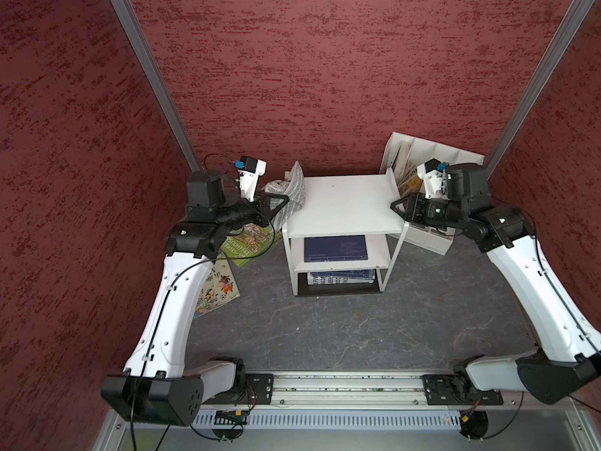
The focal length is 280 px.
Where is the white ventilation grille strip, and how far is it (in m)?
(204, 419), 0.715 m
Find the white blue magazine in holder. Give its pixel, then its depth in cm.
(398, 147), 103.8 cm
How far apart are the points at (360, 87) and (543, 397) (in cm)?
87.7
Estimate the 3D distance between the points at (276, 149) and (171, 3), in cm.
51.9
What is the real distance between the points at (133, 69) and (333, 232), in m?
0.747
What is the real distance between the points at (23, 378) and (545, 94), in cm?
146.3
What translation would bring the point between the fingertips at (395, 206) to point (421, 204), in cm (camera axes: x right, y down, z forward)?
3.2, -0.3, -10.0
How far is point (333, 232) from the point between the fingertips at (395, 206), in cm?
17.0
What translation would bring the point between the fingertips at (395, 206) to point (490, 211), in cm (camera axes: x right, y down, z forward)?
11.1, 1.6, -22.2
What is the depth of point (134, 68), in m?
0.814
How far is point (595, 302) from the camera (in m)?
0.711
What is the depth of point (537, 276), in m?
0.425
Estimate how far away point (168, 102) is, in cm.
93.2
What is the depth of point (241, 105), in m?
0.961
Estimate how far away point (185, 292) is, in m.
0.433
